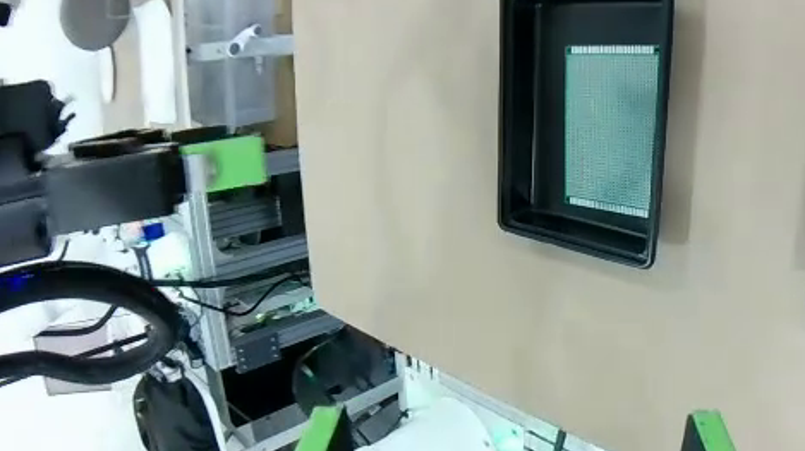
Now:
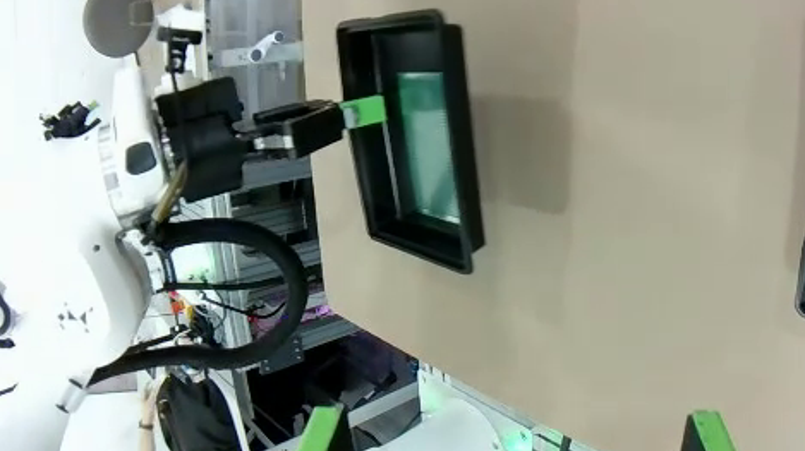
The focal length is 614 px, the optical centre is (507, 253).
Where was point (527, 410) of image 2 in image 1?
[530, 408]
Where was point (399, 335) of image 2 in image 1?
[390, 332]
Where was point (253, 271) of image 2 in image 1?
[230, 268]
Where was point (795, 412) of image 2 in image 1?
[803, 406]
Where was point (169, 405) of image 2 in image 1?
[146, 404]
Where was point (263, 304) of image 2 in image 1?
[238, 301]
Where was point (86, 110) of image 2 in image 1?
[61, 104]
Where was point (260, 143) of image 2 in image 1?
moved
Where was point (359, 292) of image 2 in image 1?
[350, 289]
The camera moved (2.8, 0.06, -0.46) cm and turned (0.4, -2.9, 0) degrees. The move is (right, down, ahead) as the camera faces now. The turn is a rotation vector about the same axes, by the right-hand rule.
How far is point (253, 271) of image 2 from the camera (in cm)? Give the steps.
Same point in image 1: (230, 268)
Lens distortion: too large to triangulate
Depth by eye ≈ 167.2 cm
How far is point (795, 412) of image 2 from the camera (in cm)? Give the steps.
Same point in image 1: (803, 406)
Lens distortion: too large to triangulate
Depth by eye ≈ 36.6 cm
